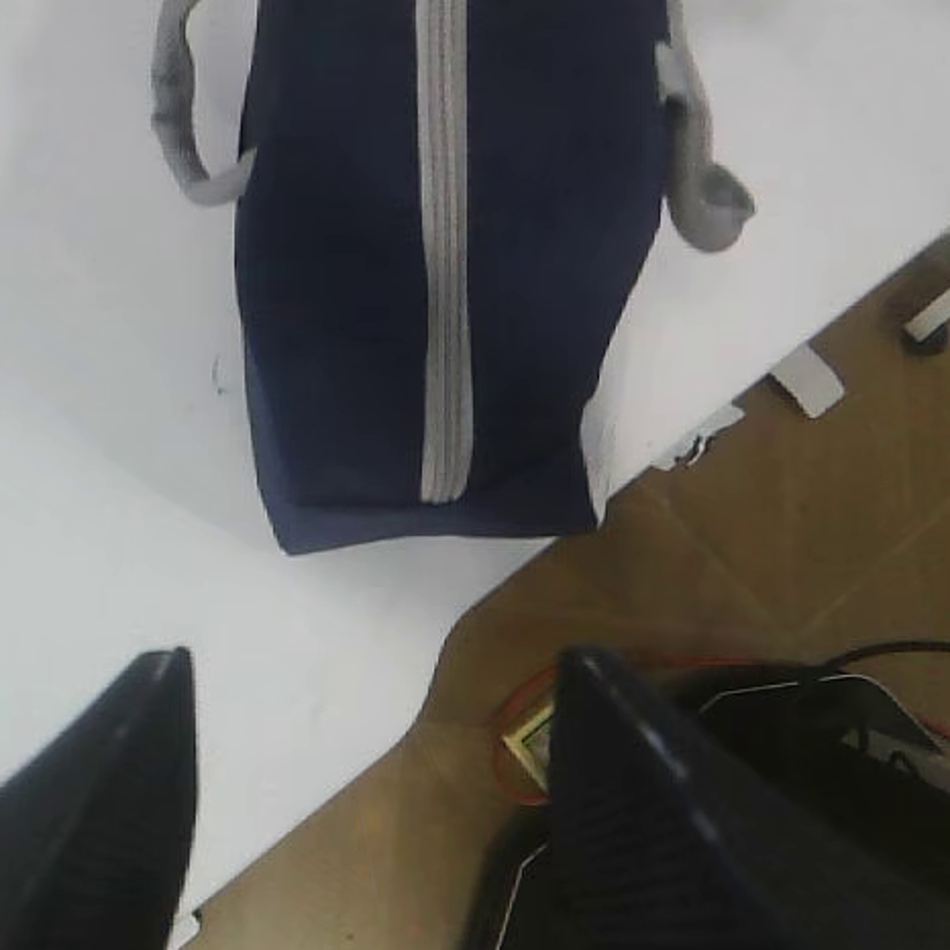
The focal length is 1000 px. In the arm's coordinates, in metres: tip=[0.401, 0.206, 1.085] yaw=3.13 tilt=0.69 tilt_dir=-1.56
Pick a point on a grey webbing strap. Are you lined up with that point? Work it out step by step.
Grey webbing strap: pixel (712, 204)
Spot straight below the gripper: (375, 772)
Error right in the image ≈ 0.113 m
Error up in the image ≈ 0.184 m
Image right, in the arm's axes = (cos(yaw), sin(yaw)) = (cos(3.13), sin(3.13)) = (-1.000, 0.012)
Image up, in the arm's axes = (-sin(yaw), cos(yaw)) = (-0.012, -1.000)
Move = error right × image right + error up × image up = 0.113 × (-1.000, 0.012) + 0.184 × (-0.012, -1.000) = (-0.115, -0.183) m
New position = tip + move = (0.401, 0.206) + (-0.115, -0.183) = (0.286, 0.023) m
Length of the move = √((-0.115)² + (-0.183)²) = 0.216 m
Lined up (within 0.02 m)? 0.216 ≥ 0.02, so no
